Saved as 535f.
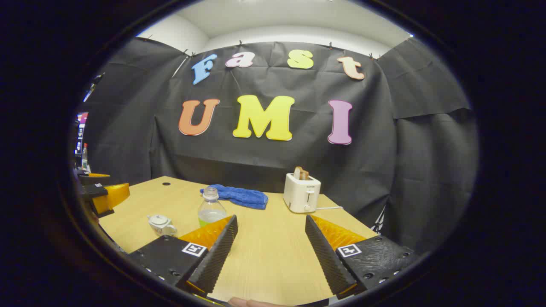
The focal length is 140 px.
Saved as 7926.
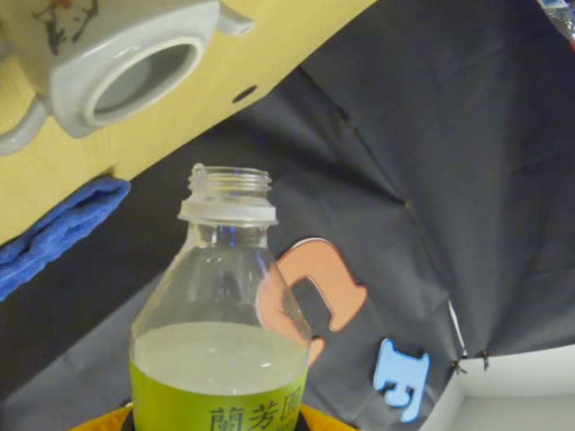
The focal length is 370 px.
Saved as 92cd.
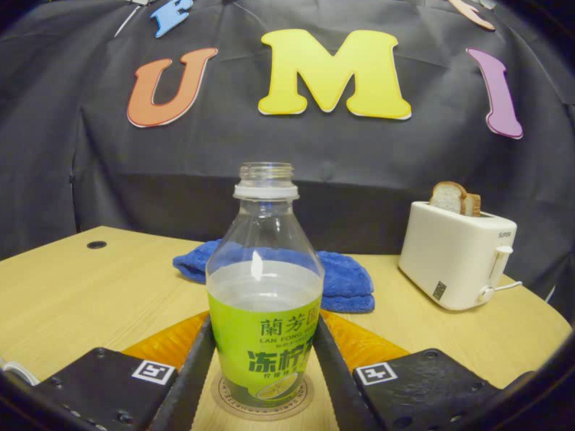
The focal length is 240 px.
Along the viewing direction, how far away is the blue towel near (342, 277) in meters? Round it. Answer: 0.36 m
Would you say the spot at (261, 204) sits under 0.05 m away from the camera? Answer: no
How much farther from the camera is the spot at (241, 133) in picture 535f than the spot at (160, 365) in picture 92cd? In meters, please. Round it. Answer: 0.76 m
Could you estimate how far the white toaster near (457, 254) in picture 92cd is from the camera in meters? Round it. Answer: 0.27 m
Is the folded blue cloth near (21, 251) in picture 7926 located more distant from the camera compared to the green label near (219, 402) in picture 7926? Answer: yes
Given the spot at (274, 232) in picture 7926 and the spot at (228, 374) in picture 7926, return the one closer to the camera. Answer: the spot at (228, 374) in picture 7926
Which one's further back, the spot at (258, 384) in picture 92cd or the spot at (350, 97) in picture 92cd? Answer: the spot at (350, 97) in picture 92cd
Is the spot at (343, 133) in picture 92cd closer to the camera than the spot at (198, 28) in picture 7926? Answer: no
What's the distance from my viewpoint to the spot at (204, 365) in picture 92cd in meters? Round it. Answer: 0.09 m
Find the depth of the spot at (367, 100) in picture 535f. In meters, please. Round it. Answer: 0.70 m
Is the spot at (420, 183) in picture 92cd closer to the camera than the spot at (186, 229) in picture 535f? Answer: no
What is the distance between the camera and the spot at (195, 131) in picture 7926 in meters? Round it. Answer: 0.71 m
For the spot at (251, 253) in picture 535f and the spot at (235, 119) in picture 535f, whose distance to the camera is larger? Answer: the spot at (235, 119) in picture 535f
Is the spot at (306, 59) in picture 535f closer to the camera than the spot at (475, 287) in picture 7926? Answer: yes
